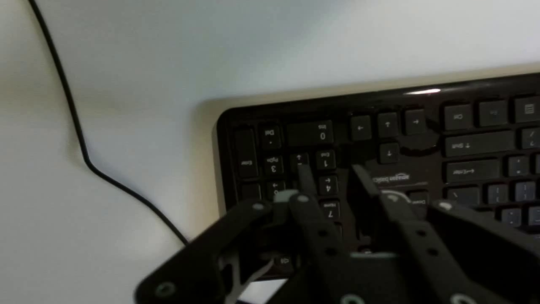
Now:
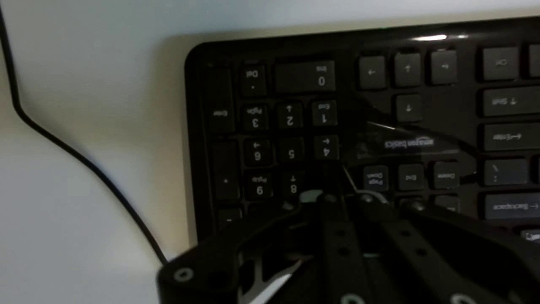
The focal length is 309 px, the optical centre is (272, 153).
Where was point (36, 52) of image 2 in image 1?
[98, 118]
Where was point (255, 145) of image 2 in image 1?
[274, 185]
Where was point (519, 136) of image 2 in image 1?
[472, 170]
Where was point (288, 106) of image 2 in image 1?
[298, 155]
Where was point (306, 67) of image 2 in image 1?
[311, 126]
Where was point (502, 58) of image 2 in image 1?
[459, 113]
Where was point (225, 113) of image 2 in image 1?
[250, 162]
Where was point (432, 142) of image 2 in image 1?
[407, 177]
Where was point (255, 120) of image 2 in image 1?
[273, 166]
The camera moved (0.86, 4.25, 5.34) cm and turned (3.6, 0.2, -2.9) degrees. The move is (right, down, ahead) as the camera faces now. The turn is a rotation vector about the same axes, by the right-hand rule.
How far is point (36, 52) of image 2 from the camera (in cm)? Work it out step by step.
Same point in image 1: (98, 118)
Lens distortion: small
With the camera's turn undone = (98, 118) rotated by (-3.6, -0.2, 2.9) degrees = (99, 129)
Shift in y = 129 - 52 = 77 px
Pixels from centre = 129 - 153 = -24 px
Depth = (focal length * move down - pixels from centre * move ahead) / shift = (309 * 4.25 - (-24) * 5.34) / 77 = (1313.25 - (-128.16)) / 77 = 1441.41 / 77 = 18.7 cm
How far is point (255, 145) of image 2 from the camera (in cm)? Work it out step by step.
Same point in image 1: (274, 185)
Lens distortion: small
With the camera's turn undone = (274, 185) rotated by (-3.6, -0.2, 2.9) degrees = (271, 205)
Shift in y = 205 - 145 = 60 px
Pixels from centre = 205 - 153 = 52 px
Depth = (focal length * move down - pixels from centre * move ahead) / shift = (309 * 4.25 - 52 * 5.34) / 60 = (1313.25 - 277.68) / 60 = 1035.57 / 60 = 17.3 cm
